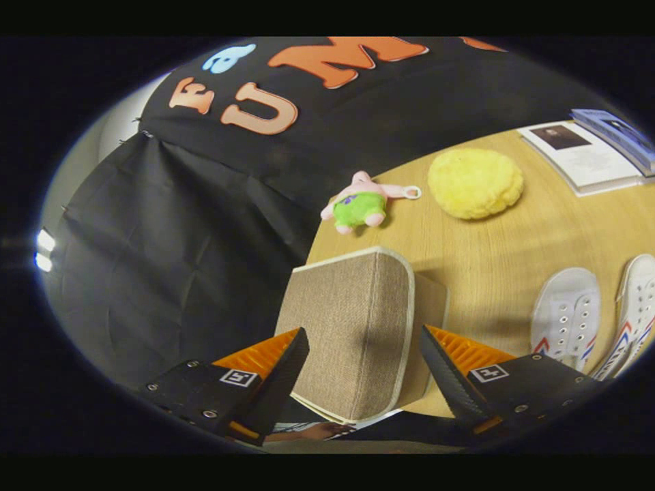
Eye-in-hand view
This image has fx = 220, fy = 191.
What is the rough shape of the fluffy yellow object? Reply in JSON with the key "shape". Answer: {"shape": "oval"}
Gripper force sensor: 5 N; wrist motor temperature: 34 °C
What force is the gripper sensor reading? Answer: 5 N
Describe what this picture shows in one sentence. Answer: A gripper with black and orange fingers is positioned around a brown fabric box on a wooden table that also holds a plush toy, a fluffy yellow object, books and a pair of white shoes, with a black cloth and colourful letters behind.
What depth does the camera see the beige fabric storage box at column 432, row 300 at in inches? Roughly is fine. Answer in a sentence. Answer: In camera coordinates, the beige fabric storage box at column 432, row 300 has a depth of 11 inches.
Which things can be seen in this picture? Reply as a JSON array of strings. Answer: ["brown fabric box", "pink and green plush toy", "fluffy yellow object", "pair of white shoes", "books", "wooden table", "black cloth", "colourful letters", "gripper fingers"]
